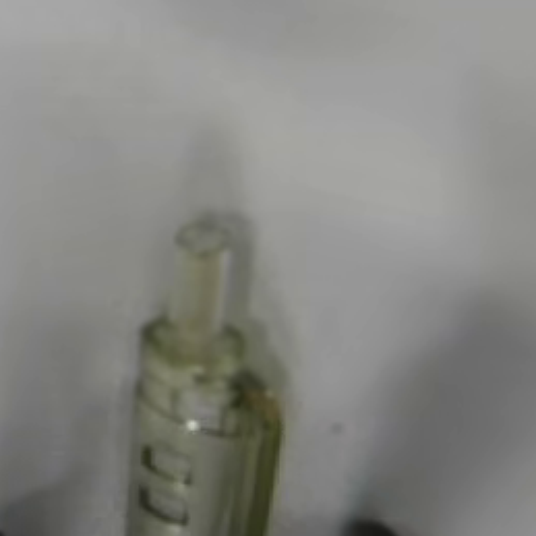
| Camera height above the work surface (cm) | 9.8 |
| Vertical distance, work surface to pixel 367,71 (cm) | 0.0 |
